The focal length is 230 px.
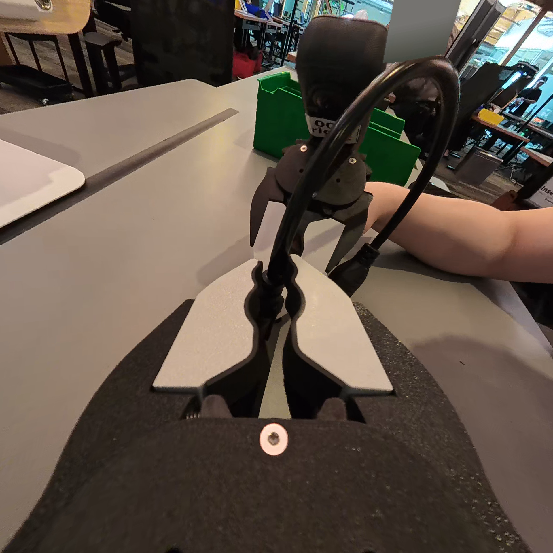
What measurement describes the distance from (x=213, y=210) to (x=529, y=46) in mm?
7698

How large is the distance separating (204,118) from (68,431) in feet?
1.736

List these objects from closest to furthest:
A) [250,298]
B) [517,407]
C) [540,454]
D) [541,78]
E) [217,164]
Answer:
[250,298]
[540,454]
[517,407]
[217,164]
[541,78]

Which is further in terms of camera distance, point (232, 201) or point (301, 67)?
point (232, 201)

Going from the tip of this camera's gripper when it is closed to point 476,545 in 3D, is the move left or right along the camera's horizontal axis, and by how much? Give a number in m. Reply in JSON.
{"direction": "right", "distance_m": 0.033}

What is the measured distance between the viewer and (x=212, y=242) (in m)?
0.250

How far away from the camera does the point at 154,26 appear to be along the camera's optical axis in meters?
1.086

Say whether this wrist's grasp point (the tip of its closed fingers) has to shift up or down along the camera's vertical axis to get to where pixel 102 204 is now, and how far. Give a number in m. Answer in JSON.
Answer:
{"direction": "up", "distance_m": 0.066}

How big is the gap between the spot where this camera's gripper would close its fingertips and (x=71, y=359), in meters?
0.142

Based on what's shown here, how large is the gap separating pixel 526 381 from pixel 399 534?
1.079ft

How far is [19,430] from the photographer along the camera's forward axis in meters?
0.120

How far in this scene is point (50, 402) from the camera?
13.1 cm

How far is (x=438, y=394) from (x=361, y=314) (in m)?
0.033

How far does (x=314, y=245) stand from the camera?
0.577 feet

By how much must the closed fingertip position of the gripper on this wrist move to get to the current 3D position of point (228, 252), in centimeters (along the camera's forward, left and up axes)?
(10.3, 5.0, 1.7)

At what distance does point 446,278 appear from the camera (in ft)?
1.100

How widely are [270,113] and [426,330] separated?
0.398 metres

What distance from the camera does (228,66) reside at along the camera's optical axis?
4.030 feet

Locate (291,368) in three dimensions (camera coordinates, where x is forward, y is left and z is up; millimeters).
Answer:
(79, -5, -31)

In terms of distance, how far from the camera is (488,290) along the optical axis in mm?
346

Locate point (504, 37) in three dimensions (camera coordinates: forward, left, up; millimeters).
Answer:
(4444, -4372, 4582)

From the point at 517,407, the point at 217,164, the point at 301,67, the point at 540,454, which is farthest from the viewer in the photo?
the point at 217,164

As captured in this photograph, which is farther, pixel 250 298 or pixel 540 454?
pixel 540 454

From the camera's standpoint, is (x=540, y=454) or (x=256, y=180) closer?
(x=540, y=454)

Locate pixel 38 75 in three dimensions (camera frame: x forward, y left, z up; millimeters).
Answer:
(1681, 1725, 1453)

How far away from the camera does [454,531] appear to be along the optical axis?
0.126ft

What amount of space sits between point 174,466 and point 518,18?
7.899 meters
